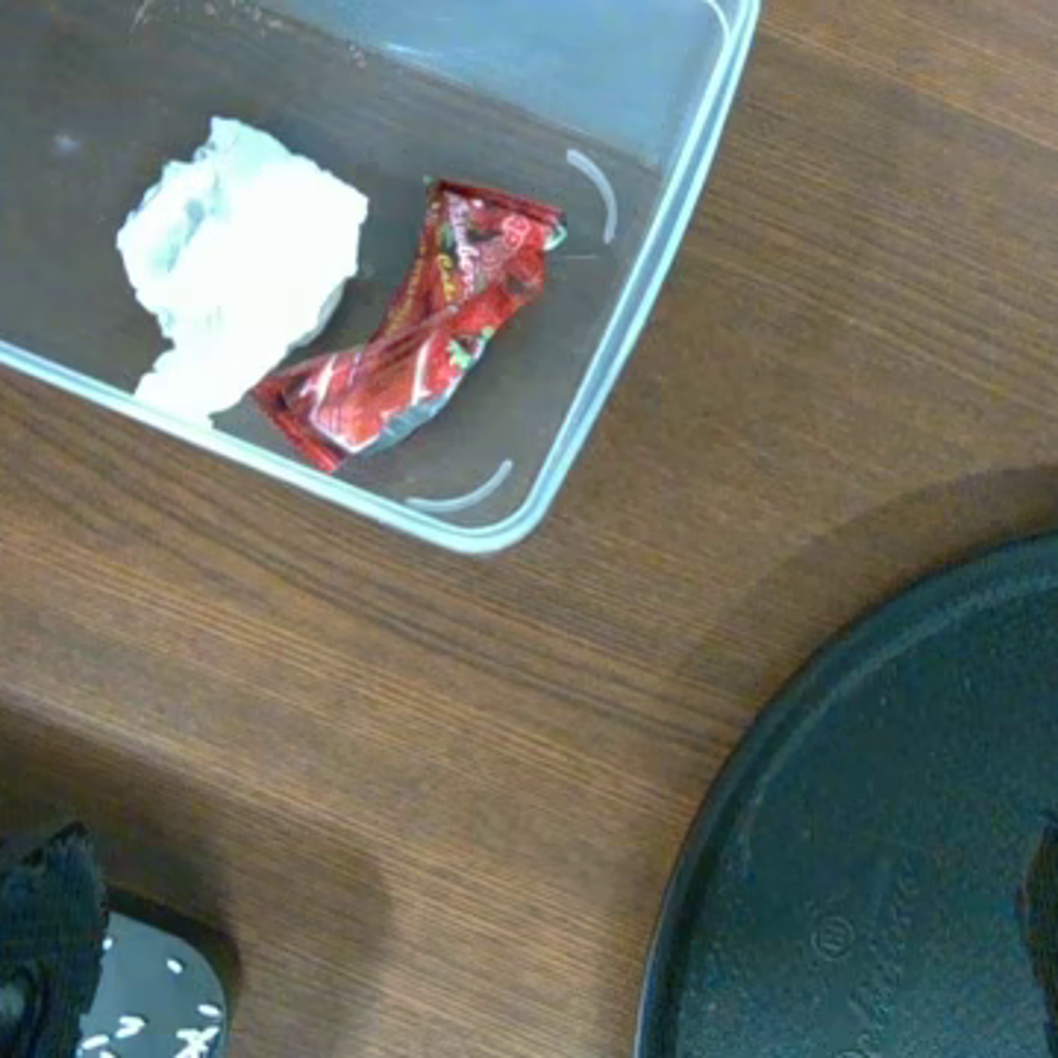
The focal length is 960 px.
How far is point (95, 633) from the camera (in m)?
0.315
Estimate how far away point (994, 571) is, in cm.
32.4
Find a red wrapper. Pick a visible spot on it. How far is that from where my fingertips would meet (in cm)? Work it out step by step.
Where the fingertips would meet: at (559, 869), depth ≈ 9.5 cm
Red wrapper: at (348, 401), depth ≈ 29.8 cm
Ahead = object depth - fingertip depth = 29.8 - 9.5 = 20.3 cm
Right of the fingertips ≈ -6.8 cm
Down from the fingertips ≈ -7.4 cm
Distance = √(ahead² + right² + down²) = √(20.3² + (-6.8)² + (-7.4)²) = 22.7 cm
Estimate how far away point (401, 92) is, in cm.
35.2
